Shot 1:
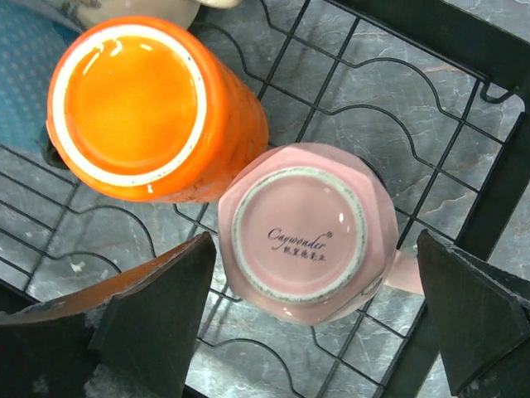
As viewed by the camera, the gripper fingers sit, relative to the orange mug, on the right.
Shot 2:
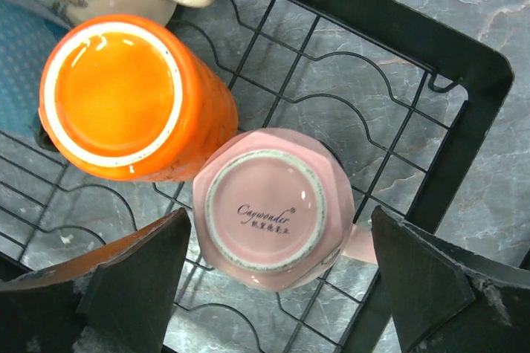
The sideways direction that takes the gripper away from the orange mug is right.
